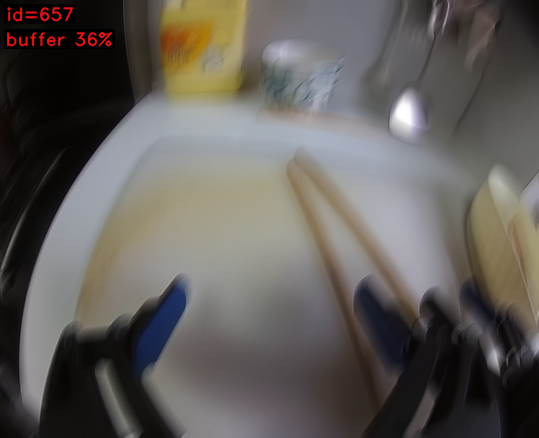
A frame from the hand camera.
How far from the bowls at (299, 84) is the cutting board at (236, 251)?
about 236 mm

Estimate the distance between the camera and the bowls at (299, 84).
about 246 mm

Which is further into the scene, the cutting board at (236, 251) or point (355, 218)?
point (355, 218)

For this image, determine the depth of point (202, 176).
about 196 mm

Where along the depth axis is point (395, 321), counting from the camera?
about 70 mm

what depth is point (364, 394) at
about 97 mm

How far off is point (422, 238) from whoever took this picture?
about 181 mm

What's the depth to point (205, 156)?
about 213 mm

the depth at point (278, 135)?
about 268 mm

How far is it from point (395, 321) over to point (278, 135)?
about 253 mm

